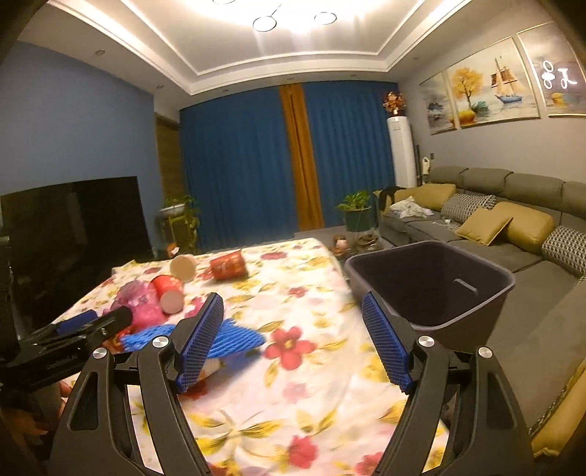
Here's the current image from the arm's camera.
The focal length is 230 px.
**Need depth of point x=352, y=112 from the camera. (Unit: m) A rough figure will do. Digits only.**
3.0

**Can you estimate how far point x=441, y=204 is from point x=466, y=287? (Unit: m) A rough figure will do. Digits only.**
2.3

**Tell me the distance from the viewpoint to point x=441, y=204. (Unit: m) A rough figure will do. Digits only.**
2.1

